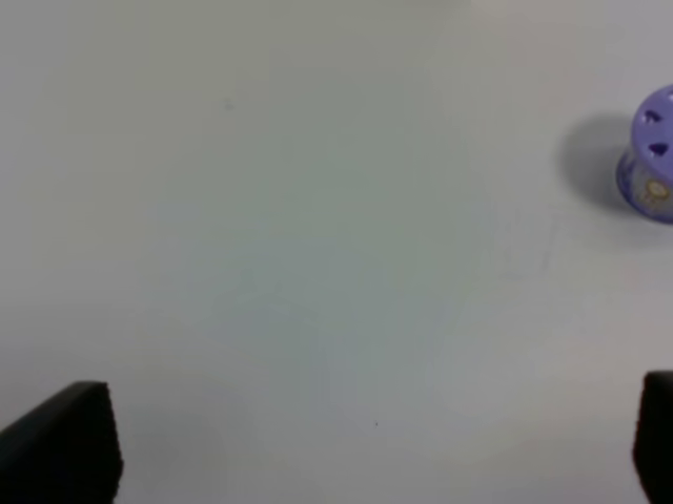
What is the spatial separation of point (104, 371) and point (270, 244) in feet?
0.406

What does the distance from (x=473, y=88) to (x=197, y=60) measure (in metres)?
0.208

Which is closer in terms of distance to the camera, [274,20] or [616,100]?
[616,100]

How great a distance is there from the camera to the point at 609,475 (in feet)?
1.067

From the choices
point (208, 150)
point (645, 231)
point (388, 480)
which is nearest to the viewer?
point (388, 480)

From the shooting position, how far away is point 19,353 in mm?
388

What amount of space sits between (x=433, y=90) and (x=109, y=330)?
27.0cm

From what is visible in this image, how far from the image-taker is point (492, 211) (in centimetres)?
40.4

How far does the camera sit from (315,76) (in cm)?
47.1

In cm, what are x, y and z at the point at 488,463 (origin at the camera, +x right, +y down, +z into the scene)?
(7.9, 11.2, 33.3)

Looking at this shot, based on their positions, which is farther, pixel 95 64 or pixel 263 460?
pixel 95 64

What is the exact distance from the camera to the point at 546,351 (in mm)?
358

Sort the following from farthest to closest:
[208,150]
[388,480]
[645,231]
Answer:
[208,150] > [645,231] > [388,480]

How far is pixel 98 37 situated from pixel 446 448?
15.92 inches

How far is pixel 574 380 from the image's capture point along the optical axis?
350mm

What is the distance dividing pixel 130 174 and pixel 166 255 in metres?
0.073

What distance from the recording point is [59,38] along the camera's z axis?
1.681 feet

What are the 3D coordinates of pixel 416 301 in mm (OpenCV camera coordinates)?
(49, 32, 379)

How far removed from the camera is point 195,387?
36.7 centimetres

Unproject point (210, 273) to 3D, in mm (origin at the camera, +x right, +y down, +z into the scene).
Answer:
(-78, 16, 401)

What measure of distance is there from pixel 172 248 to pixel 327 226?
0.330 feet

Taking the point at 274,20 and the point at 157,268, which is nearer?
the point at 157,268

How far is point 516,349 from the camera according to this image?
1.183ft
